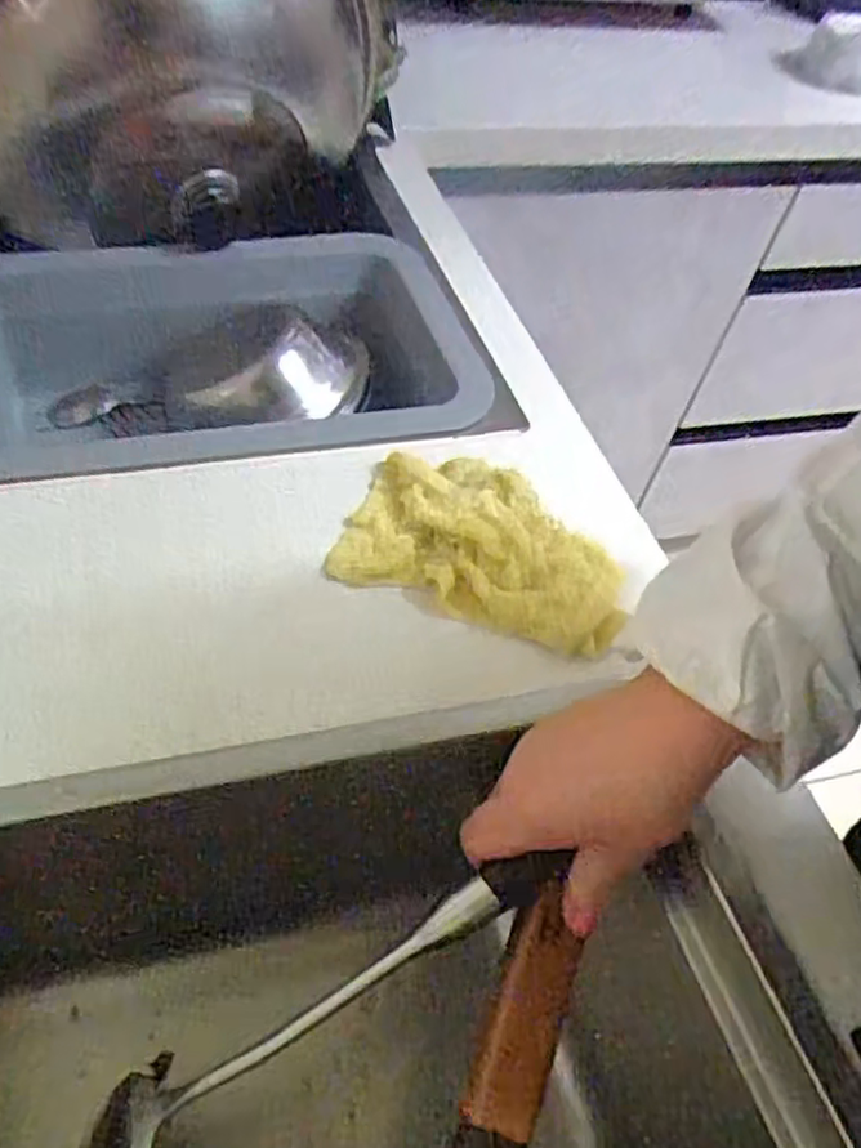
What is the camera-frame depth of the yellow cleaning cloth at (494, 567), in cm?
50.4
